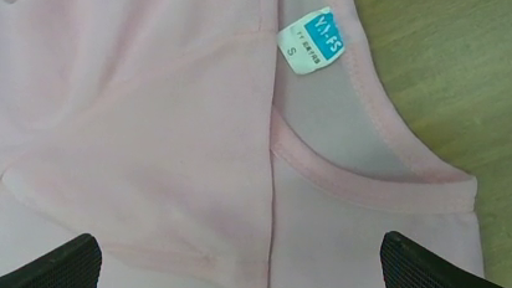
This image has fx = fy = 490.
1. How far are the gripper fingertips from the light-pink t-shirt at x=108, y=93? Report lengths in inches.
6
